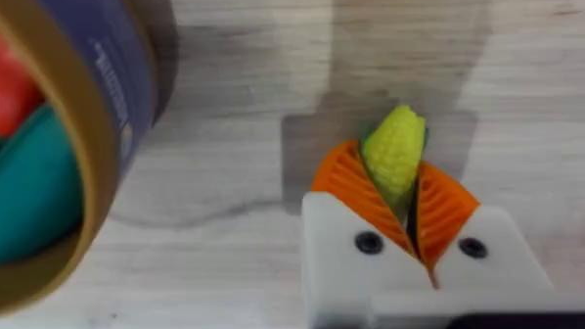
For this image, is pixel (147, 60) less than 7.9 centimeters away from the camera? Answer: nope
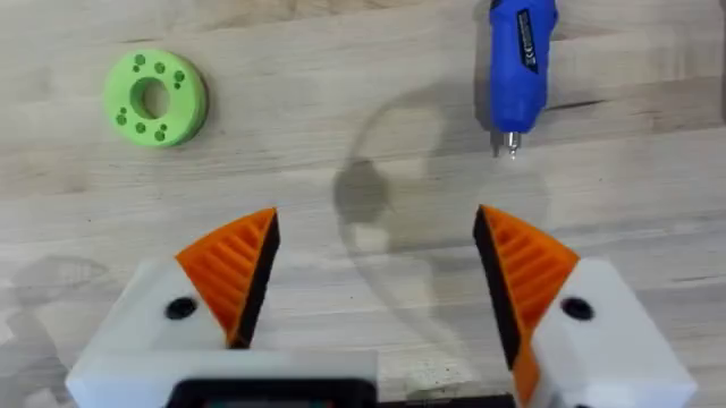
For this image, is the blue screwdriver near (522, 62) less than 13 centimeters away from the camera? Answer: nope
